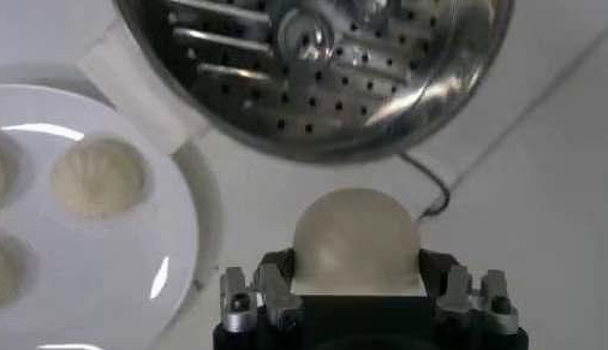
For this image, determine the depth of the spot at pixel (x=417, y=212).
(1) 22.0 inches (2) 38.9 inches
(1)
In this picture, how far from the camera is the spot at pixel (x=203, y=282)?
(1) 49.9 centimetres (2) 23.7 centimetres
(1)
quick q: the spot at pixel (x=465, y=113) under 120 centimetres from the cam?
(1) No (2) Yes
(2)
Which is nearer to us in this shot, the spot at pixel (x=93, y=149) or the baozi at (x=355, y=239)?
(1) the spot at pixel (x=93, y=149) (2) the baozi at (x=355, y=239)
(2)
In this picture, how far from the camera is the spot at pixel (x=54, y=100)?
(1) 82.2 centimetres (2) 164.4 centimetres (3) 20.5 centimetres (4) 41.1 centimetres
(4)
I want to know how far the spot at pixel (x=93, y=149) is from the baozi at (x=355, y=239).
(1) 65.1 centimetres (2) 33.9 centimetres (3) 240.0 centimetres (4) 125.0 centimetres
(2)
